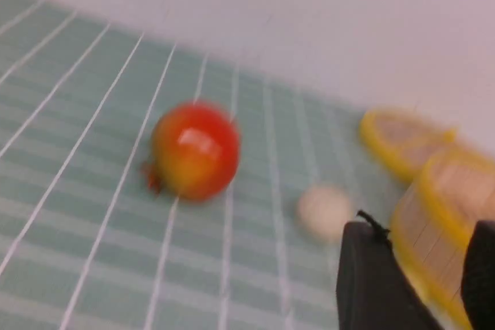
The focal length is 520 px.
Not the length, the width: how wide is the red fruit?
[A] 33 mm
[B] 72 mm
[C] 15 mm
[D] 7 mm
[B] 72 mm
